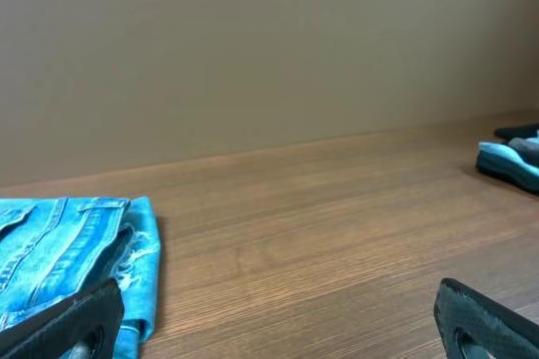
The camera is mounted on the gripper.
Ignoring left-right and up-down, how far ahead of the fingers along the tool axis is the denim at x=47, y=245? That'd be 17.7 centimeters.
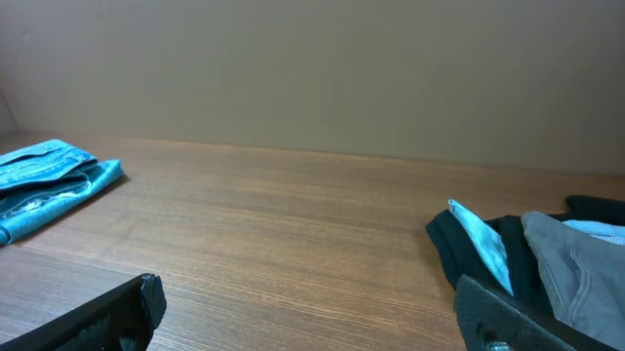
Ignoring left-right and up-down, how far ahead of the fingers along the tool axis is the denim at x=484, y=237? That'd be 22.2 centimeters.
